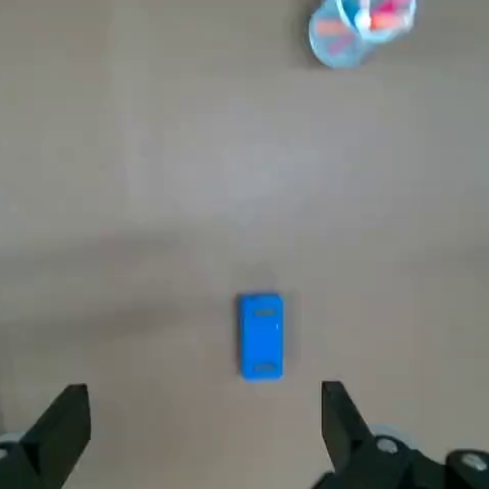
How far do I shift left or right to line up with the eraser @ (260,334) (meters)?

right: 0.045 m

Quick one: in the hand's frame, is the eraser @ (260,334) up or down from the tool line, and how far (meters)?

down: 0.096 m

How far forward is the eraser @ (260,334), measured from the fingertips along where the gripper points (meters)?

0.332 m

